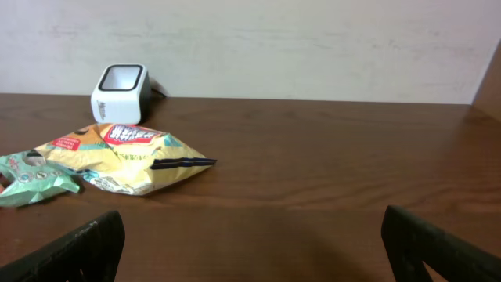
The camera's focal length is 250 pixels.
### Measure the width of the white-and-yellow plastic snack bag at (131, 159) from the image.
about 9cm

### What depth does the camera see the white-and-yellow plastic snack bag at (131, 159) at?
about 33cm

